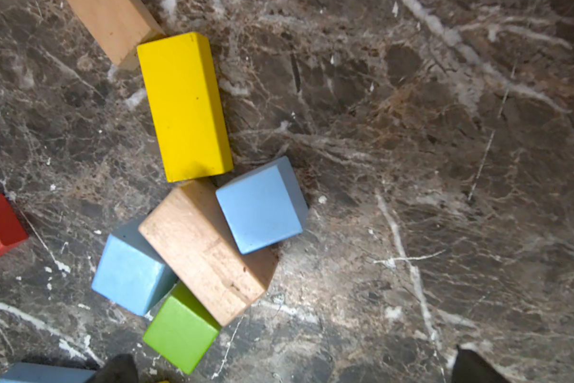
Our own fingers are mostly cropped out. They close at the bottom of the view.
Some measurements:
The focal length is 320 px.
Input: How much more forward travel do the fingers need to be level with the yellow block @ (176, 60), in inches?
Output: It's 3.6 inches.
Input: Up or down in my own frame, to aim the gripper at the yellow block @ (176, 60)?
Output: Go up.
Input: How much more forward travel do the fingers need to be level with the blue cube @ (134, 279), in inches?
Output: It's 2.1 inches.
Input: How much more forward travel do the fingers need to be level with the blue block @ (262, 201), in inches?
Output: It's 2.2 inches.
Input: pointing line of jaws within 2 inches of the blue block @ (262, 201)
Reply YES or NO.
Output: YES
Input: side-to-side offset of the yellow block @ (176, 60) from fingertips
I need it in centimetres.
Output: Something like 5.4 centimetres left.
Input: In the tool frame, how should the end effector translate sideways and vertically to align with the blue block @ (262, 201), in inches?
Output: It's 0.6 inches left and 0.8 inches up.
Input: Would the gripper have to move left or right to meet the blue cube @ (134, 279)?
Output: Left for the blue cube @ (134, 279).
